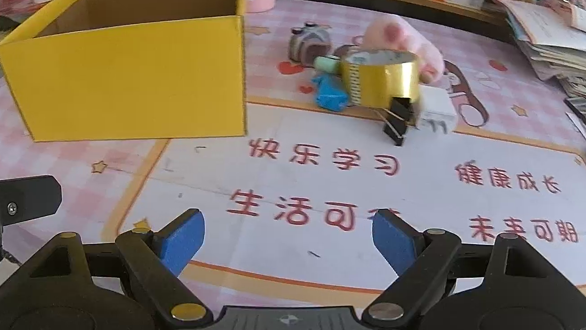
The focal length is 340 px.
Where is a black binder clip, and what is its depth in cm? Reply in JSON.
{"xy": [400, 119], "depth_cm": 29.8}
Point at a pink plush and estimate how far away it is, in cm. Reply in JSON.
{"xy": [402, 38], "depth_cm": 35.6}
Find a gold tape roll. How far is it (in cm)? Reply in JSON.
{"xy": [379, 78], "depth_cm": 30.5}
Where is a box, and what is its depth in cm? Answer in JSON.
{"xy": [127, 78], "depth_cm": 25.6}
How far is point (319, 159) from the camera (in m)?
0.293
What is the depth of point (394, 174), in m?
0.282
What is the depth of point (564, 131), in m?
0.349
